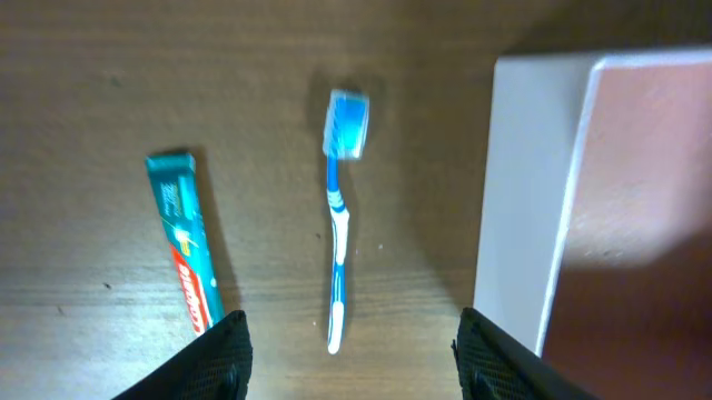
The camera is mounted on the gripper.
Operator: If a gripper meant to grasp the rightmost of the blue toothbrush at (347,112) or the toothpaste tube at (171,167) in the image slipped onto the other one, which did it end up grasping?
A: the blue toothbrush
B: the toothpaste tube
Robot: B
Operator: Imagine looking back at the camera from the far side of the scene. Would the toothpaste tube at (171,167) be on your left or right compared to the blue toothbrush at (347,112)?
A: left
B: right
Robot: B
